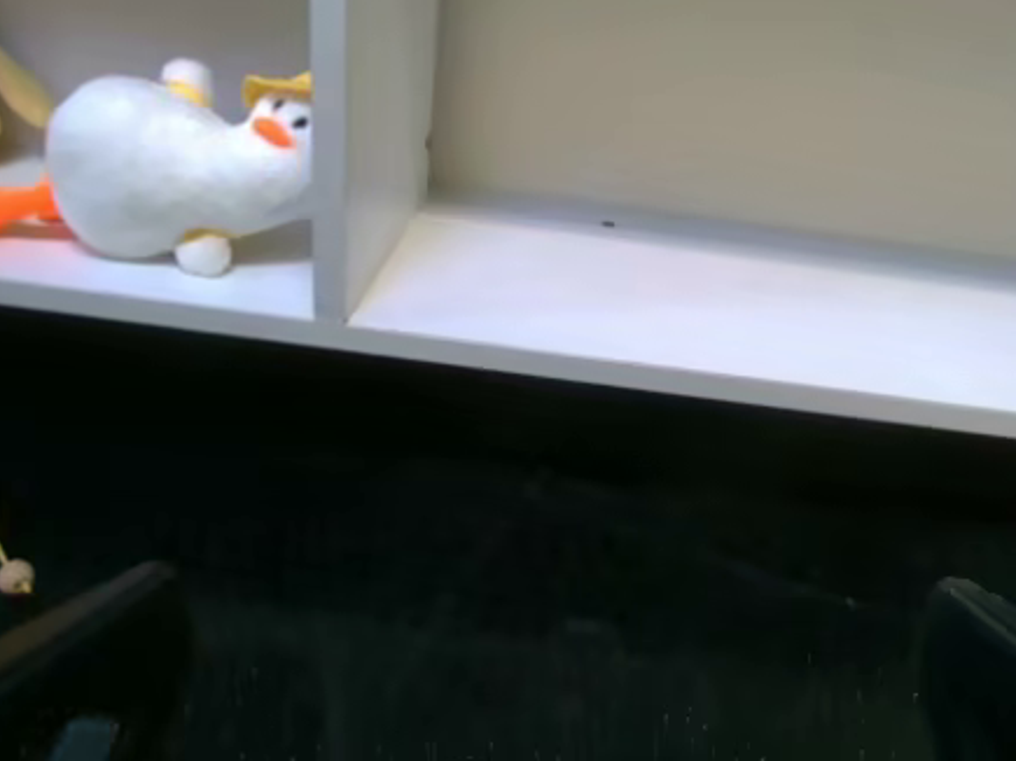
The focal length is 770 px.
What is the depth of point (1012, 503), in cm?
40.6
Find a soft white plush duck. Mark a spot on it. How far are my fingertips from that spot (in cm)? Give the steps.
Where the fingertips would meet: pixel (557, 618), depth ≈ 9.7 cm
Soft white plush duck: pixel (171, 180), depth ≈ 30.6 cm
Forward = object depth − fingertip depth = 30.6 − 9.7 = 20.9 cm
Right of the fingertips ≈ -15.4 cm
Down from the fingertips ≈ -10.2 cm
Total distance = √(forward² + right² + down²) = √(20.9² + (-15.4)² + (-10.2)²) = 27.9 cm
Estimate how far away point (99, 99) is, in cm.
30.7
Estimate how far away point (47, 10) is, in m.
0.404
